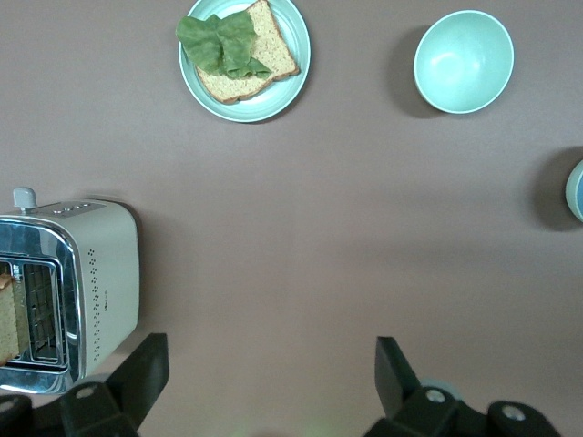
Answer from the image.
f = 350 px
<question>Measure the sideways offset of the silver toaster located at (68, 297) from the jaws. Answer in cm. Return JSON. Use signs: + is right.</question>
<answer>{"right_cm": -28.4}</answer>
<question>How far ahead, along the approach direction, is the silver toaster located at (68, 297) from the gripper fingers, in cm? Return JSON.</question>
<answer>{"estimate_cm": 28.6}</answer>
